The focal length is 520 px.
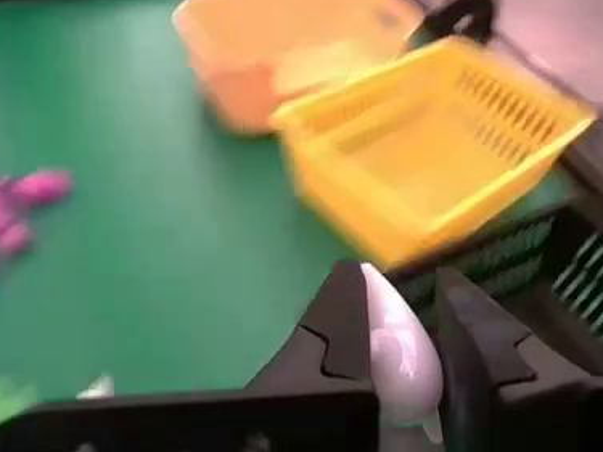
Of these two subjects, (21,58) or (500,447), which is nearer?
(500,447)

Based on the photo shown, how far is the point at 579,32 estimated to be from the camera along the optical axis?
7.280 feet

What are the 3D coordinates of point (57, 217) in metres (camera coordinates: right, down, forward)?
(-0.133, -0.005, 0.299)

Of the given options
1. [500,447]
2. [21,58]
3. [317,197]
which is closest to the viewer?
[500,447]

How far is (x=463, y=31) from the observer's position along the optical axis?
46.8 cm

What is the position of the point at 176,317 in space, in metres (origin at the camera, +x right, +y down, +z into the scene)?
(-0.059, 0.043, 0.258)

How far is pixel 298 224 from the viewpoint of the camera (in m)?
0.30

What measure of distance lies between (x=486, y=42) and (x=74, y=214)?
0.40 metres

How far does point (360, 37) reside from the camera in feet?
1.37

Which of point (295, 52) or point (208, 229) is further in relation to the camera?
point (295, 52)

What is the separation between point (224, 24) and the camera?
1.231 ft

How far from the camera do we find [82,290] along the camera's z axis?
268 mm

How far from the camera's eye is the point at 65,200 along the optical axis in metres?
0.31

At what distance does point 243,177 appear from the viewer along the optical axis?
32.5cm

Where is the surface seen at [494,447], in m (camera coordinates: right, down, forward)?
(0.024, 0.028, 0.064)

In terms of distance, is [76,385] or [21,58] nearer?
[76,385]

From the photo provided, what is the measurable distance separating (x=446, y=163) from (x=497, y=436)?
0.30 m

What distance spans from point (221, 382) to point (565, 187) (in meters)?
0.24

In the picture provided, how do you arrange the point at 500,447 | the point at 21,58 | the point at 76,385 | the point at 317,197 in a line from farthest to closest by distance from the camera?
the point at 21,58, the point at 317,197, the point at 76,385, the point at 500,447

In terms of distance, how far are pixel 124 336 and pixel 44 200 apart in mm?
106

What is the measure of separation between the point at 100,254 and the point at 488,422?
0.825 ft

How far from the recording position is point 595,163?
323mm

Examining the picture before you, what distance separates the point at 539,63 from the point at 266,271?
6.942 feet
